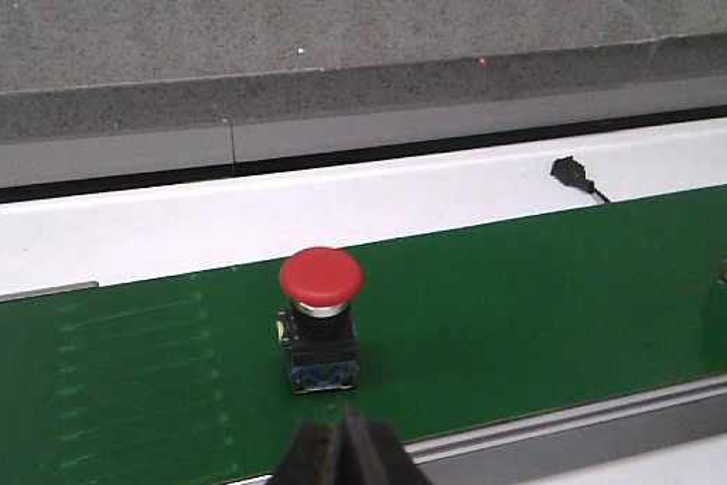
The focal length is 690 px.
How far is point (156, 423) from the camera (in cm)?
34.8
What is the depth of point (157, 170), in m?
0.589
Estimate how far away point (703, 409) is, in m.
0.405
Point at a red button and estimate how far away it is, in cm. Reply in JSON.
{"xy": [323, 276], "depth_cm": 31.4}
